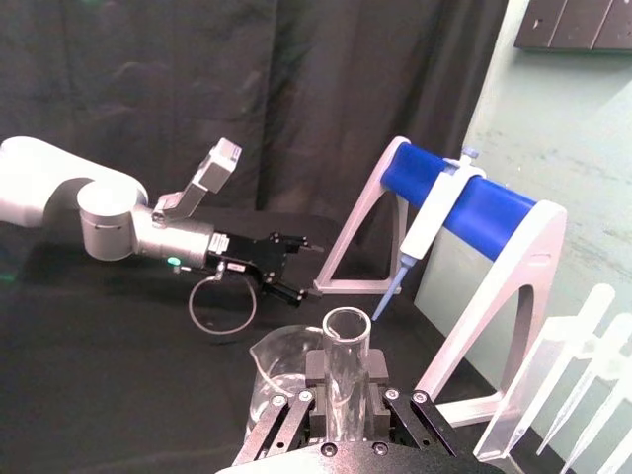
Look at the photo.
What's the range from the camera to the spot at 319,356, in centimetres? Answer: The depth is 14.8 cm.
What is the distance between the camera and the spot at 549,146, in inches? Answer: Close to 30.5 in.
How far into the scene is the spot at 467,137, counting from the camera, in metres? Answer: 0.968 m from the camera.
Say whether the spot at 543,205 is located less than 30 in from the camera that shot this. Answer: Yes.
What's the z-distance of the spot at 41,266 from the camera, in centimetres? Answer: The spot at 41,266 sits about 56.4 cm away.
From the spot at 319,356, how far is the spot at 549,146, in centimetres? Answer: 81.6 cm or so.
